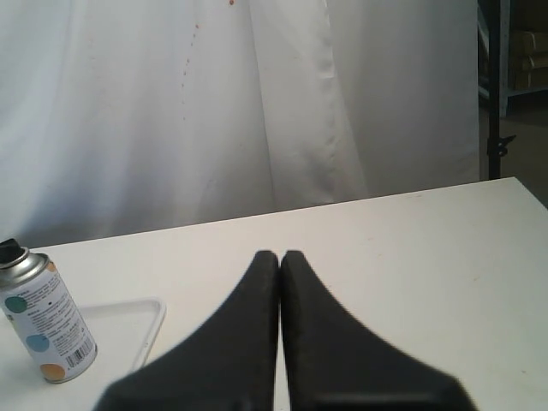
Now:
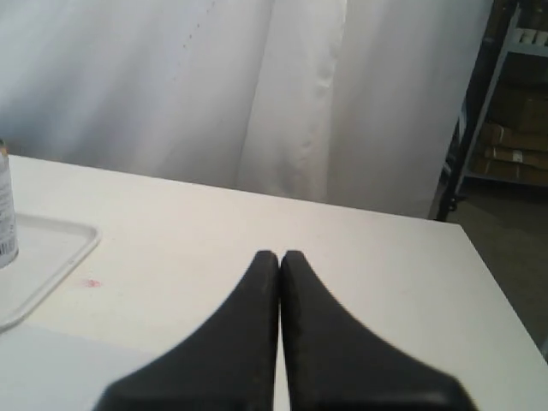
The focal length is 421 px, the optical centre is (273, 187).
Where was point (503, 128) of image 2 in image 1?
[533, 34]
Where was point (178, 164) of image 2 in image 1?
[215, 200]
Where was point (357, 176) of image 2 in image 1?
[392, 154]
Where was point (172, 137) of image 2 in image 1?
[201, 176]
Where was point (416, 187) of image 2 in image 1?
[456, 143]
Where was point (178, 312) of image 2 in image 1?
hidden
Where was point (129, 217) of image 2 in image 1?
[185, 276]
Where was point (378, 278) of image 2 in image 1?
[442, 266]
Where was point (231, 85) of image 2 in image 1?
[239, 109]
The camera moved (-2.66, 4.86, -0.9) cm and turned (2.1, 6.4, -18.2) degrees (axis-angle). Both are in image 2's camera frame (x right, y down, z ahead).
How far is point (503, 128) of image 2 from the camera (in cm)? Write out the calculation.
Same point in image 1: (533, 34)
Lens distortion: small
Without the rotation = (533, 34) rotated by (-2.1, -6.4, 18.2) degrees = (500, 135)
Disparity in y = 135 - 128 = 7 px, too small to triangulate
Depth ≈ 312.9 cm
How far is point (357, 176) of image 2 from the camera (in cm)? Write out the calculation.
Same point in image 1: (392, 154)
Lens distortion: small
Without the rotation = (392, 154) rotated by (-2.1, -6.4, 18.2) degrees = (345, 200)
Disparity in y = 200 - 176 = 24 px
Pixels from centre = 200 - 187 = 13 px
Depth = (focal length × move down - pixels from centre × move ahead) / disparity = (421 × 4.86 - 13 × (-0.9)) / 24 = (2046.06 - (-11.7)) / 24 = 2057.76 / 24 = 85.7 cm
